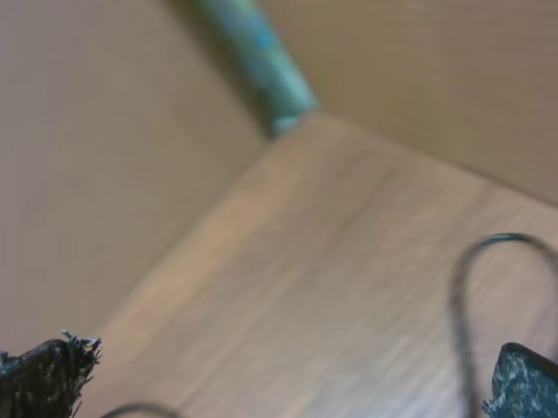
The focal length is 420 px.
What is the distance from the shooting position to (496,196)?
0.33 meters

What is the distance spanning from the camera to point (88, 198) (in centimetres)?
43.0

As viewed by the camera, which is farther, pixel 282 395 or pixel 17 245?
pixel 17 245

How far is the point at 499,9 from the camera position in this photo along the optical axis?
8.38 inches

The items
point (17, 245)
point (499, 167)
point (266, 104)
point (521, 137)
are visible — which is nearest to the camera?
point (521, 137)

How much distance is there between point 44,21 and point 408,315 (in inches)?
14.95

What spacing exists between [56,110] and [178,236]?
7.39 inches

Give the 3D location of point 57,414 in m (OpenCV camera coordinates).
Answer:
(-0.044, 0.041, 0.085)

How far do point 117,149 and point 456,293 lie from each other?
1.116 feet

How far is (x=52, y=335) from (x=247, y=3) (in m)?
0.41

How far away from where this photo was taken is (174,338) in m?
0.42

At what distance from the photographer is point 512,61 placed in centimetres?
23.1

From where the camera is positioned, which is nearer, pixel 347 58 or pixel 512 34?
pixel 512 34

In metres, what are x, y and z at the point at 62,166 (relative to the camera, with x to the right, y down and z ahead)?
(-0.206, -0.041, 0.405)

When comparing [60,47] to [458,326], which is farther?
[60,47]

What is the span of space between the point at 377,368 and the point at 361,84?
0.24 meters

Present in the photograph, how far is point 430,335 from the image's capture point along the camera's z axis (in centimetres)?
29.5

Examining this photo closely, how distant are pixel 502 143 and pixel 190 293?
32.1 cm

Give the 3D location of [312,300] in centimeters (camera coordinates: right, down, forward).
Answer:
(2.9, 7.9, 36.1)

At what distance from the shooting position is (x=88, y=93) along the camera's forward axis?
0.40m

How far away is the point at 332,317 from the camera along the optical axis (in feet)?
1.12

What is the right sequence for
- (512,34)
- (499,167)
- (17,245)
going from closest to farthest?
(512,34), (499,167), (17,245)

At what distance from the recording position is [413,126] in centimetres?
36.8
